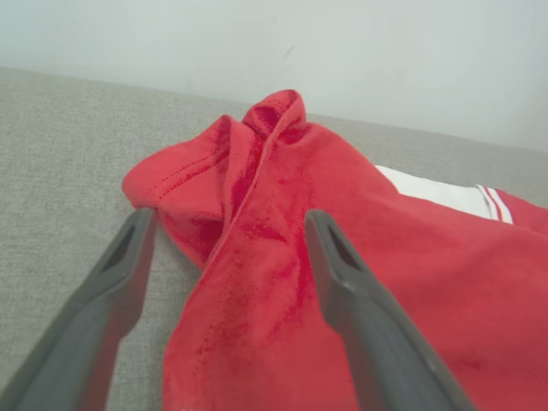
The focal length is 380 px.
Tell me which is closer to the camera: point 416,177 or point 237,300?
point 237,300

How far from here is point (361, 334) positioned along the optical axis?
76 millimetres

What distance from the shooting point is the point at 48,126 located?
0.22 metres

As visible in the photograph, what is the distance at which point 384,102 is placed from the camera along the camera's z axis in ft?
2.00

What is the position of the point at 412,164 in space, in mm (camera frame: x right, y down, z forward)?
(119, -36, 344)

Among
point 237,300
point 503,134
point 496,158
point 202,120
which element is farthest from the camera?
point 503,134

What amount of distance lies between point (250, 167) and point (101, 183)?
9.1 cm

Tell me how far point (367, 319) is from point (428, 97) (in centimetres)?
62.3

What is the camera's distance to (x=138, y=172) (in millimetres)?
153

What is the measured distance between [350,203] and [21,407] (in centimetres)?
15.2

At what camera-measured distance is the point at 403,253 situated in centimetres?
18.1

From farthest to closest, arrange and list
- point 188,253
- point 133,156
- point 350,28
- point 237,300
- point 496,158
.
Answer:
1. point 350,28
2. point 496,158
3. point 133,156
4. point 188,253
5. point 237,300

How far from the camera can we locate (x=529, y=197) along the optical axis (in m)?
0.37

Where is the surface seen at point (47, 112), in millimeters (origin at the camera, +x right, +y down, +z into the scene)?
(-153, -64, 231)

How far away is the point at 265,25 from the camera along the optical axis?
0.48 metres

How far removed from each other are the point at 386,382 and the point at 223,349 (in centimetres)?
7.4

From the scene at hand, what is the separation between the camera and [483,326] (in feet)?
0.57

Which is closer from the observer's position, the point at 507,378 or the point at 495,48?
the point at 507,378

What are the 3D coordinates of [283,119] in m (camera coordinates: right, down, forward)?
(0.004, -0.040, 0.177)

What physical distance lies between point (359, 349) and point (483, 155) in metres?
0.41

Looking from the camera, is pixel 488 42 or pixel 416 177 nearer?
pixel 416 177

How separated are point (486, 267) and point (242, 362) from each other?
13.0cm

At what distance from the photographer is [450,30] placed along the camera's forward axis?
0.56 m
